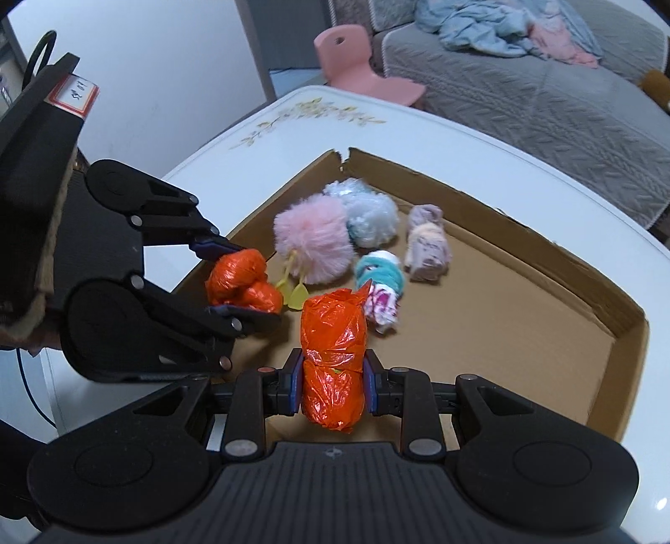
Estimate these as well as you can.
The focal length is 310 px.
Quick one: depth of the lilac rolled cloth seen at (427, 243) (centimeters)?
Close to 22.4cm.
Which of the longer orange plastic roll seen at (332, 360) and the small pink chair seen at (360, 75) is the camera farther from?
It would be the small pink chair.
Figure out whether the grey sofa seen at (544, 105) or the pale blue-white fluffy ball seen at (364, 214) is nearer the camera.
The pale blue-white fluffy ball is nearer.
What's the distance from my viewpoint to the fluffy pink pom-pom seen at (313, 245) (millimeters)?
Somewhere near 217mm.
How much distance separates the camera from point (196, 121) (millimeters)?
Somewhere near 1093mm.
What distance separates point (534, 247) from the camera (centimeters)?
Its depth is about 21.0cm.
